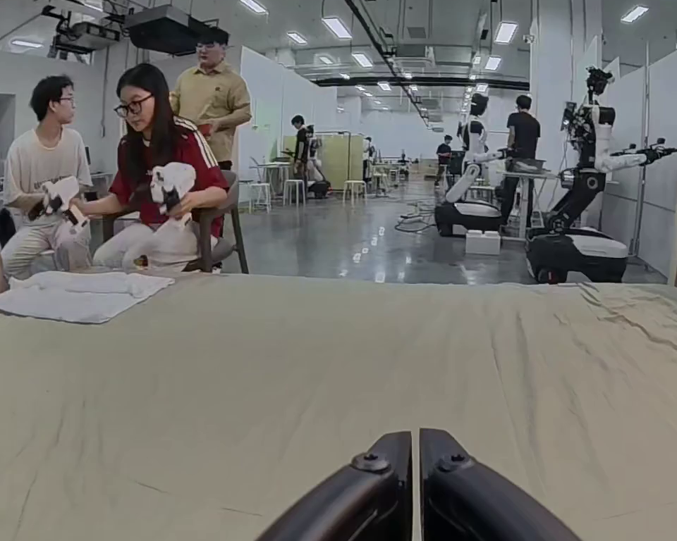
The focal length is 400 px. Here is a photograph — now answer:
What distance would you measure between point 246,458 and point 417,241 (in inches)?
144.91

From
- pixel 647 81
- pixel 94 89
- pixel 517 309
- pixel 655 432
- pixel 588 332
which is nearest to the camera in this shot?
pixel 655 432

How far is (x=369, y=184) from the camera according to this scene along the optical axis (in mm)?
6990

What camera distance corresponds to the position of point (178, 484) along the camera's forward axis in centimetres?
37.7

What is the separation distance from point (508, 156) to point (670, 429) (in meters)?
3.962

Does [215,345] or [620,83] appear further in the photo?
[620,83]

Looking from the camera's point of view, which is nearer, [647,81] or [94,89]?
[647,81]

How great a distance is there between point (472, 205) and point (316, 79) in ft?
15.821

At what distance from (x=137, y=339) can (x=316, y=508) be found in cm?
77.9

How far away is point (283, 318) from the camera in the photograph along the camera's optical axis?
2.720ft

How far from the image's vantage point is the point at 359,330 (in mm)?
766

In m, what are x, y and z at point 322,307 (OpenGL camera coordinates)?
(-0.036, -0.082, -0.892)

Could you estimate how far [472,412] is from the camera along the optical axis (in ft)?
1.569

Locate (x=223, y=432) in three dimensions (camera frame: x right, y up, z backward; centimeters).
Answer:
(-14.9, -19.9, -47.0)

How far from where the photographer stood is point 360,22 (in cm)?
660.4

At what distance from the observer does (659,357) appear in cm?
52.8

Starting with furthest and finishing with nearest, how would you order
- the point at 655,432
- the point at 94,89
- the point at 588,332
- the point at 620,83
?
the point at 94,89 → the point at 620,83 → the point at 588,332 → the point at 655,432

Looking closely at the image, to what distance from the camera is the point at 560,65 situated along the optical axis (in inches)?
187.82

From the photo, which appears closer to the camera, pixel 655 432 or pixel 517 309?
pixel 655 432

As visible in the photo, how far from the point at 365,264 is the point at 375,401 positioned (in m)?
2.784

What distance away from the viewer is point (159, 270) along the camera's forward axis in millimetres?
1231

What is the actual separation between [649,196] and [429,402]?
10.684 feet

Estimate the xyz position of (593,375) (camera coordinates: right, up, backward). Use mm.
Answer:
(384, -168, -516)
